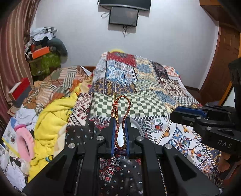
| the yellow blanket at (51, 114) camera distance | 28 cm |
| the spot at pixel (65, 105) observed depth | 34 cm |
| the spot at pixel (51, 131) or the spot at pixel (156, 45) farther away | The spot at pixel (156, 45) |
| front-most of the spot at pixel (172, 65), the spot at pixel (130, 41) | The spot at pixel (130, 41) |
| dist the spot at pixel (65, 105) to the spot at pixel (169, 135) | 40 cm |
